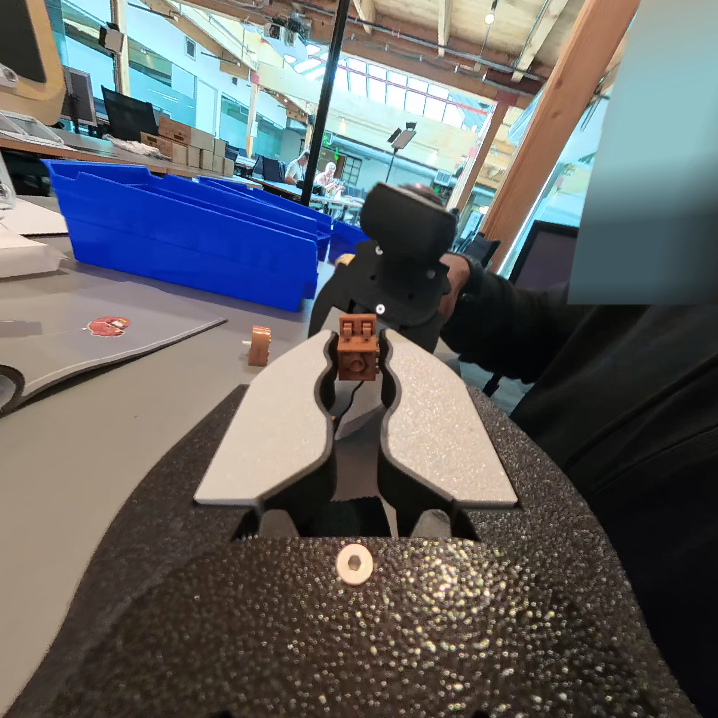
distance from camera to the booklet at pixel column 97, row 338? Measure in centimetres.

roughly 25.0 cm

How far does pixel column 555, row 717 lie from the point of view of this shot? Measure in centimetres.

roughly 3.6 cm

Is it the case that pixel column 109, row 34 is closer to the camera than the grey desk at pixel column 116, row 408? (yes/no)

no

